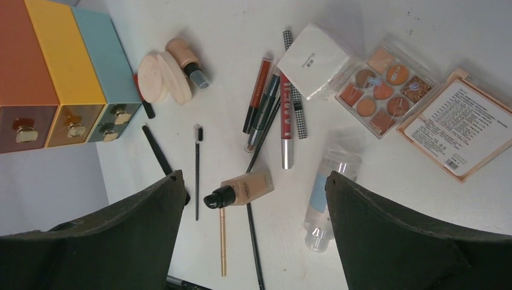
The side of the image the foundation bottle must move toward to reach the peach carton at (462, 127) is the right.
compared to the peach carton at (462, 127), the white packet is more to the left in this shot.
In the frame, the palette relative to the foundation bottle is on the right.
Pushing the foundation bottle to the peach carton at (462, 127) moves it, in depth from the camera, closer
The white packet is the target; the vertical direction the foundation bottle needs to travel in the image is up.
